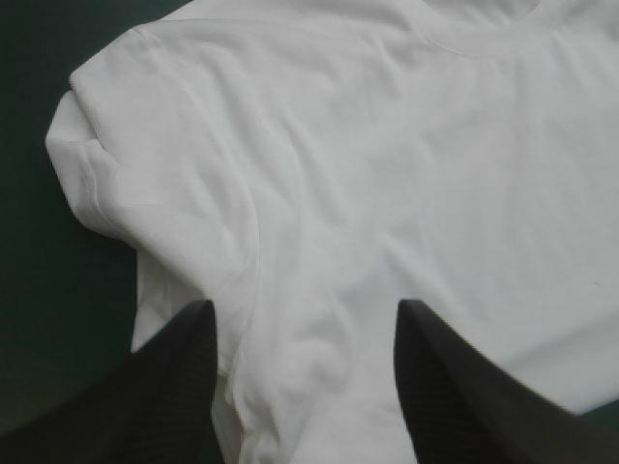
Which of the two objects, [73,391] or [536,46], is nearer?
[73,391]

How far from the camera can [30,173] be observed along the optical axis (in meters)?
0.27

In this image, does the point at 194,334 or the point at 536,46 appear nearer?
the point at 194,334

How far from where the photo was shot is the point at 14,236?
0.26 m

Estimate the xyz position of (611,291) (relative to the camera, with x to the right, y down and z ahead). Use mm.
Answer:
(191, 52, 302)

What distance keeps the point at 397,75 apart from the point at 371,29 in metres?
0.04

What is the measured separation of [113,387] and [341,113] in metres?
0.25

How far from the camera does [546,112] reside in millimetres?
334

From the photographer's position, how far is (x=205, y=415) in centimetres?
10.9

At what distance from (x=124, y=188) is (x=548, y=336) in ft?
0.84

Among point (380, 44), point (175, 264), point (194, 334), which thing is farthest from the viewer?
point (380, 44)

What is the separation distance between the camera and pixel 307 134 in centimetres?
29.7

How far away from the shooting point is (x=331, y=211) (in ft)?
0.94

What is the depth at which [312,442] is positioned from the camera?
0.24m

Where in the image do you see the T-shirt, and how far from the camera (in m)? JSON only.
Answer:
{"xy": [387, 174], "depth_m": 0.301}

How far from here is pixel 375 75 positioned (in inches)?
12.62

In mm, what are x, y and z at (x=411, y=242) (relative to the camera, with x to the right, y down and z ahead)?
(64, 21, 291)

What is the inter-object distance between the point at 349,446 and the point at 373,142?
0.18 metres
